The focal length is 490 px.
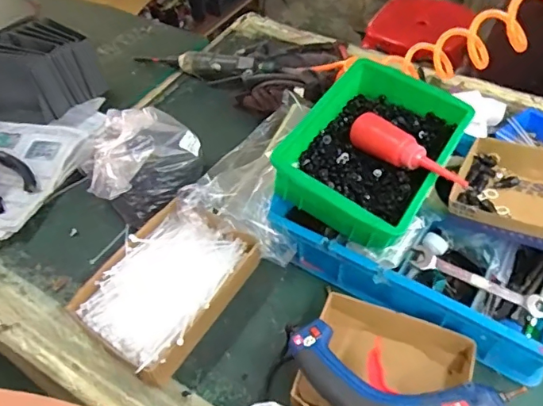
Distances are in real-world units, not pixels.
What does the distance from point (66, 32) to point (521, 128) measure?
0.785 metres

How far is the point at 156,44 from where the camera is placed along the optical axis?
1077 millimetres

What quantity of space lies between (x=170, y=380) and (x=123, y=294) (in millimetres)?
119

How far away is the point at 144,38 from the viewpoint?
106.7 cm

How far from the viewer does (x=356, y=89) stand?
2.323ft

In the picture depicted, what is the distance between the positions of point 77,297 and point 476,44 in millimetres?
589

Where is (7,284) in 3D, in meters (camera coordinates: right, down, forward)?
(-0.362, 0.112, 0.678)

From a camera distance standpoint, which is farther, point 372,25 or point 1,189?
point 372,25

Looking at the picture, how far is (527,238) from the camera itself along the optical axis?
58.1 centimetres

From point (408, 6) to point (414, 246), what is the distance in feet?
3.711

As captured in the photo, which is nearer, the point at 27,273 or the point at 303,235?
the point at 303,235

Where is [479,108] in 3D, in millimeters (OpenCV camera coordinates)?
(328, -150, 780)

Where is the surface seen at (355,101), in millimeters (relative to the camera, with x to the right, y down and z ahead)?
(123, -149, 725)

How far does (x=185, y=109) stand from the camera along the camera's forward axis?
2.989 feet

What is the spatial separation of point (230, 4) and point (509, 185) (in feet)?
7.069

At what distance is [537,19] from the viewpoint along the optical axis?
0.905 meters

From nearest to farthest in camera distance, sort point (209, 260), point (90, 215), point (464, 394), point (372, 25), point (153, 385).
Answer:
point (464, 394) → point (153, 385) → point (209, 260) → point (90, 215) → point (372, 25)

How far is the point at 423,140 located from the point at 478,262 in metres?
0.184

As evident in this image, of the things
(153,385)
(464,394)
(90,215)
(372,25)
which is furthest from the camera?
(372,25)

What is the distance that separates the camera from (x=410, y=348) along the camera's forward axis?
1.895ft

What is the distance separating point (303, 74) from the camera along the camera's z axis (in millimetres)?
842

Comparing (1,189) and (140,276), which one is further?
(1,189)

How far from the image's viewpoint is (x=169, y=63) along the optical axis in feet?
3.192
